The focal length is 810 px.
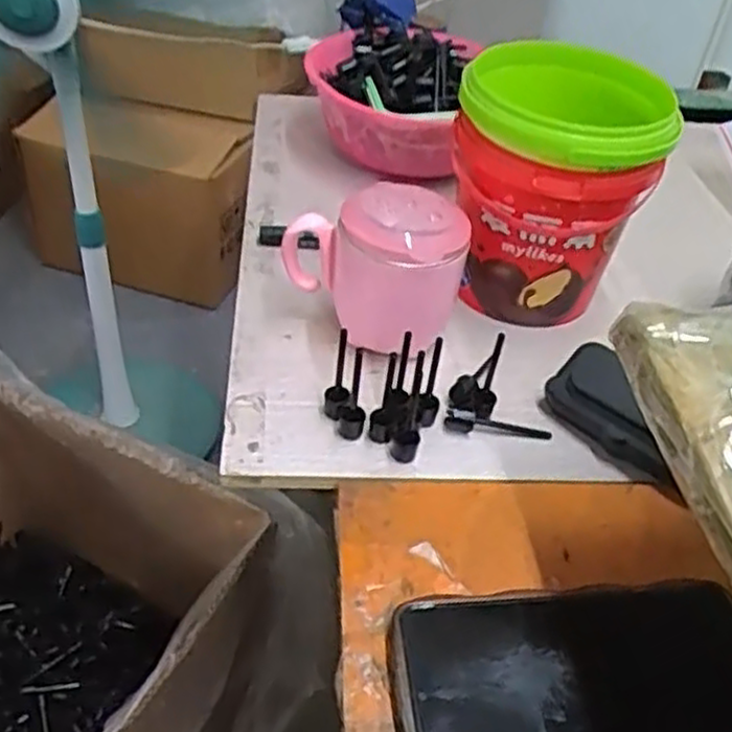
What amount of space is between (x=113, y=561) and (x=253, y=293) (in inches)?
24.51

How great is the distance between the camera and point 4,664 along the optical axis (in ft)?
3.16

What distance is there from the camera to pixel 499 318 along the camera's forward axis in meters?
0.56

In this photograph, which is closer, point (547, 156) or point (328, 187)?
point (547, 156)

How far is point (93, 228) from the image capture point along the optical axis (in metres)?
1.10

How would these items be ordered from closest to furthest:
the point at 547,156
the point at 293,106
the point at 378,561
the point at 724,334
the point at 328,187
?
the point at 724,334, the point at 378,561, the point at 547,156, the point at 328,187, the point at 293,106

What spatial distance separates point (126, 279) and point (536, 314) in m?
1.27

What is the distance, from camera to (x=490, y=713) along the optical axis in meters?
0.34

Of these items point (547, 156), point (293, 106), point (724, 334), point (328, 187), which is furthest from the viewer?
point (293, 106)

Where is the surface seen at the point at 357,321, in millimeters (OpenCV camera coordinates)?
(-6, -29, 527)

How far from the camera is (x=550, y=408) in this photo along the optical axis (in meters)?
0.49

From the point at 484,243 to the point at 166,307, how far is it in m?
1.20

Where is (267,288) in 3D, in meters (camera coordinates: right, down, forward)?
(-0.070, -0.055, 0.567)

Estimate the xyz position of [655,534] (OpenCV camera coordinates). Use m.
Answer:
(0.153, 0.089, 0.426)

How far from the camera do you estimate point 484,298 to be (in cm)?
56.6

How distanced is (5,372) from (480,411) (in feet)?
2.00

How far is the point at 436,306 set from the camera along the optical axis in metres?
0.50

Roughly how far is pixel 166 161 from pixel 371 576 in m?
1.25

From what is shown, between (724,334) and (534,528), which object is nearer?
(724,334)

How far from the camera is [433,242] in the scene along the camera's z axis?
0.46 m

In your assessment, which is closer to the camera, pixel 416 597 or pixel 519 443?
pixel 416 597

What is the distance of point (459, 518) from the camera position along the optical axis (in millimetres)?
430

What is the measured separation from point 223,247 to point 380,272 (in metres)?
1.14
